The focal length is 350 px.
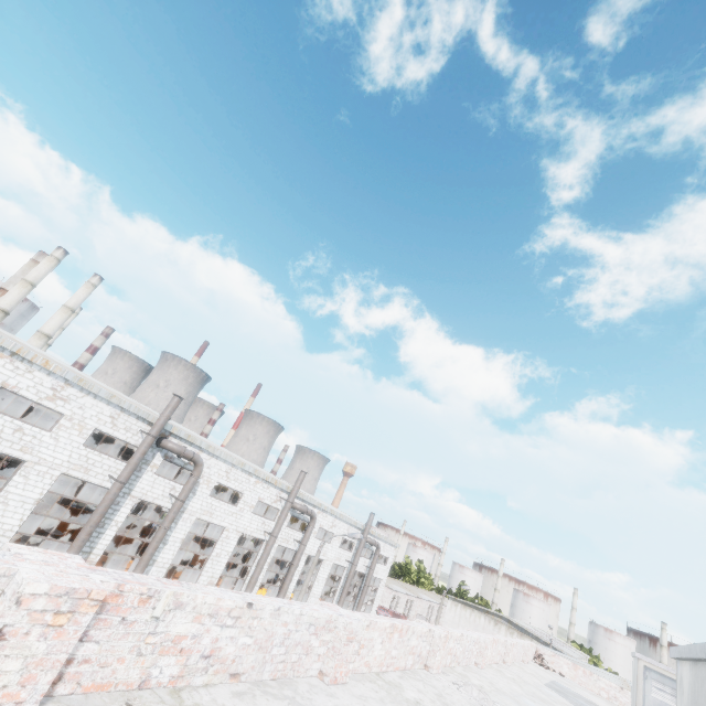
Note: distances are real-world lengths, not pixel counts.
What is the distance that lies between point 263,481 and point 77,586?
91.6 ft

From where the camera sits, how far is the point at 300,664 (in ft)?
16.1

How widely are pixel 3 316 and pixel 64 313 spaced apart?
8.22 m

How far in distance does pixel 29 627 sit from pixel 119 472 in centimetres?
2185

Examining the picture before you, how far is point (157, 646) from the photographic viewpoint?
334cm

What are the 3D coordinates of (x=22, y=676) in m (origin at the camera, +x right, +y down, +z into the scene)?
(-2.28, 2.23, 2.43)

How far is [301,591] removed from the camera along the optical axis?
67.3 feet

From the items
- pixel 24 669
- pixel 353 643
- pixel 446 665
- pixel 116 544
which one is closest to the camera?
pixel 24 669

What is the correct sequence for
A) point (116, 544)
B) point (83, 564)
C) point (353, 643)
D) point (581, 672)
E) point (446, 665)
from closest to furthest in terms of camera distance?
point (83, 564) < point (353, 643) < point (446, 665) < point (581, 672) < point (116, 544)

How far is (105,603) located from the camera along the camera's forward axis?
2982 mm

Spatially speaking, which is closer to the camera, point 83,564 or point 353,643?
point 83,564

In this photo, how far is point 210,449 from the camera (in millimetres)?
24578

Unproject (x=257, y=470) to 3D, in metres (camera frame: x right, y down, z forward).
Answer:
(-7.55, 9.30, 27.94)

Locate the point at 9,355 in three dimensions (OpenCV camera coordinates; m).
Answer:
(-16.12, 0.13, 16.56)

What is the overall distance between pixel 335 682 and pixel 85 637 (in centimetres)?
398

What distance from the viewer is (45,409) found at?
5025 centimetres

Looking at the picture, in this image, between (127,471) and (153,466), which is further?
(153,466)

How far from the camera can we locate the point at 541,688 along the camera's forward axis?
41.2ft

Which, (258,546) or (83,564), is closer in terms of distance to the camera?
(83,564)

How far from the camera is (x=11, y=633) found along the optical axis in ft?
7.79

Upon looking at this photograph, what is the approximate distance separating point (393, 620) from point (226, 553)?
23.7 meters

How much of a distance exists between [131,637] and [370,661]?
4912mm

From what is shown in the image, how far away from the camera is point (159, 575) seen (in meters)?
22.6
